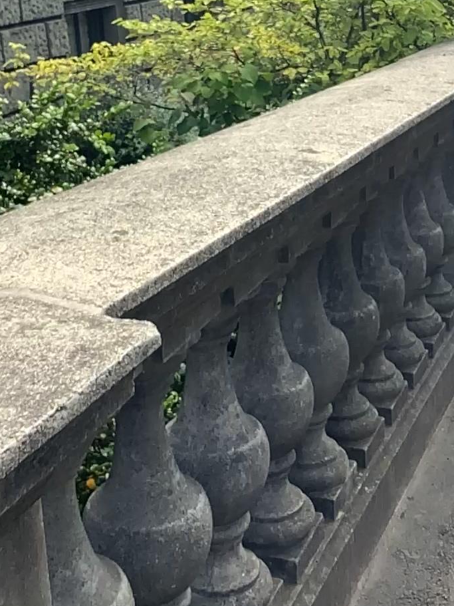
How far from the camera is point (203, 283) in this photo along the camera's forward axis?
1531 millimetres

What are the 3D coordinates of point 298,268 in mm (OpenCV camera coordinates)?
(146, -72, 2187)

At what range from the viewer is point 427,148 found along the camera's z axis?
3091 mm

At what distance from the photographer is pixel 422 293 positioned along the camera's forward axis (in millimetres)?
3214

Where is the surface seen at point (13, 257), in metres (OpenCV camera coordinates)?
(-0.23, -0.05, 1.18)

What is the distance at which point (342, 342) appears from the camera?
8.10 feet

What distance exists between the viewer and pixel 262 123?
6.83 feet

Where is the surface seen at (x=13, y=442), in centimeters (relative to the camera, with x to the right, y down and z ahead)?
(-16, 10, 81)

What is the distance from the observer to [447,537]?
265 cm

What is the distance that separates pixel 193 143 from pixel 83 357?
3.26 feet

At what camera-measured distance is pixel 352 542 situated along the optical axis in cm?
240

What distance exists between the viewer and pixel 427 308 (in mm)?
3256

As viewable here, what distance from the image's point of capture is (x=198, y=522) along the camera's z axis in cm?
164
